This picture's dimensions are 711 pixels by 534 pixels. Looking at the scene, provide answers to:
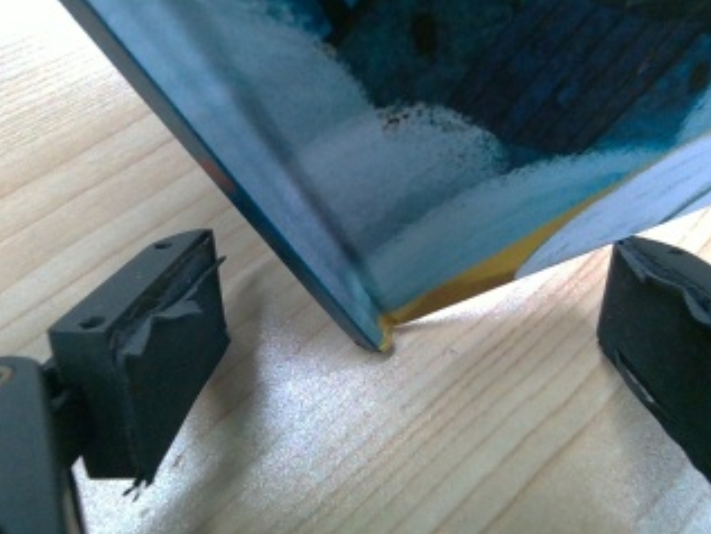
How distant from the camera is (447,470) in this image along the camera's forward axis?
0.289ft

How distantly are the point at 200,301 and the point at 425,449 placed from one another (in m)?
0.048

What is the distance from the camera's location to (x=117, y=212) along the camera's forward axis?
0.114 m

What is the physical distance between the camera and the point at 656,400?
0.251 feet

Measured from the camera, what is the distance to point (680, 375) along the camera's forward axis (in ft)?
0.234

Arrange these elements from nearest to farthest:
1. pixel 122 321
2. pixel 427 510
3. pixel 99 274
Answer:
pixel 122 321
pixel 427 510
pixel 99 274

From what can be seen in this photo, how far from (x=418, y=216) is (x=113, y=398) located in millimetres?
50

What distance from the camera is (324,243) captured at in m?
0.080

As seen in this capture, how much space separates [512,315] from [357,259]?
38 mm

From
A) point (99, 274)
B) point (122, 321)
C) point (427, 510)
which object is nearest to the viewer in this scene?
point (122, 321)

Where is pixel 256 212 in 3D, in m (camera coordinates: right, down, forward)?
(-0.014, -0.008, 0.072)

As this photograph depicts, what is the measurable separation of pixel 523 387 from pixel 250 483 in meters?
0.055

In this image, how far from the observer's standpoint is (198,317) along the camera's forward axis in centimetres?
8.0

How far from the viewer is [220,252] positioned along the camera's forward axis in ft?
0.357

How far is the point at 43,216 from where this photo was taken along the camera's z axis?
0.114 meters

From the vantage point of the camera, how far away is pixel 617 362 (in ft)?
0.303

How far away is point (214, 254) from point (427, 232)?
0.125ft

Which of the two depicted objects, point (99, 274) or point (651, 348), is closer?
point (651, 348)

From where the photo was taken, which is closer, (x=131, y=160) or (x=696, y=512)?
(x=696, y=512)

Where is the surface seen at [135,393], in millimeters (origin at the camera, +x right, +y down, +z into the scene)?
(-28, 16, 64)

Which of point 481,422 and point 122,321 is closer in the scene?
point 122,321

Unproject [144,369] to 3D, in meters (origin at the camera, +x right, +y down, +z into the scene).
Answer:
(-0.027, 0.013, 0.065)
